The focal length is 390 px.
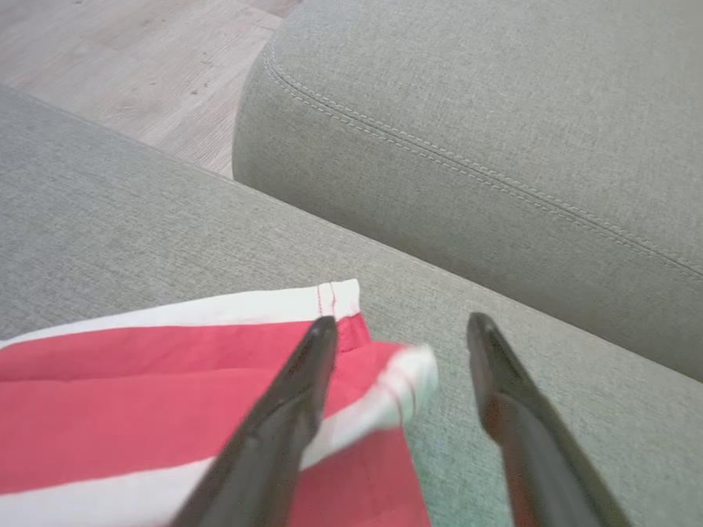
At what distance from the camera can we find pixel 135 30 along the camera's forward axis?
890mm

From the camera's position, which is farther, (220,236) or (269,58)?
(269,58)

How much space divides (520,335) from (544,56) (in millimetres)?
260

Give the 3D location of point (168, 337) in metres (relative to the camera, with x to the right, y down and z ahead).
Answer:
(-0.063, 0.026, 0.140)

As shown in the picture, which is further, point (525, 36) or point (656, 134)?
point (525, 36)

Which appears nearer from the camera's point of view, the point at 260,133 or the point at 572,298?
the point at 572,298

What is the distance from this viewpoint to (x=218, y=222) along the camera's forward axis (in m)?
0.194

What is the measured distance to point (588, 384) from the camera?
0.541 feet

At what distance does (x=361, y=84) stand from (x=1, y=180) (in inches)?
8.87

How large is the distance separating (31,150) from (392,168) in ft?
0.707

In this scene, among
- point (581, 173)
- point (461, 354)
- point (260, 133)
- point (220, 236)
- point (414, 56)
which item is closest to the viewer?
point (461, 354)

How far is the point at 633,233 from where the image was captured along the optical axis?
268mm

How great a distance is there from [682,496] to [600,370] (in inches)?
2.35

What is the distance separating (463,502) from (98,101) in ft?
2.955

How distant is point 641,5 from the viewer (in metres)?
0.390

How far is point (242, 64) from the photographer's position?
86.3cm

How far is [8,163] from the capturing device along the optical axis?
199 mm

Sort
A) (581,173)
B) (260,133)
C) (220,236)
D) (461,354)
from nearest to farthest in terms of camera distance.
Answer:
1. (461,354)
2. (220,236)
3. (581,173)
4. (260,133)

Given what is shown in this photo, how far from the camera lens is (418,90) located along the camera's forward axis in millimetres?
301

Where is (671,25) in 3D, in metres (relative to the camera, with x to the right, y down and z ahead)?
(0.332, -0.250, 0.379)

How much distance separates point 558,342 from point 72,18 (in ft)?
3.711

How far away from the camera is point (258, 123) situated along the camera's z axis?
0.344 metres

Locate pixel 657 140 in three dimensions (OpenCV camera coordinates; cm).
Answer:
(24.0, -9.8, 28.5)
